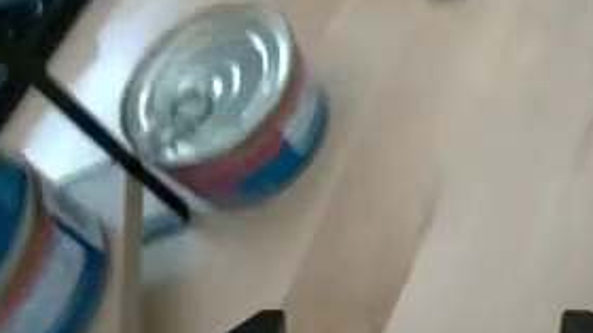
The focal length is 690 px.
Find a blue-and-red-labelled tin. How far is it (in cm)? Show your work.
Location: (223, 98)
Edges: (164, 171), (295, 40)
Apparent size = sqrt((295 - 164)**2 + (171 - 40)**2) = 185 px
True size ~ 7.6 cm
Distance from the camera = focal length * true size / apparent size = 690 * 7.6 / 185 = 28.3 cm
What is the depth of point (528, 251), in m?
0.248
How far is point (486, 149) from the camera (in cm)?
27.6
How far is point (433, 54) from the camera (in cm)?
31.0
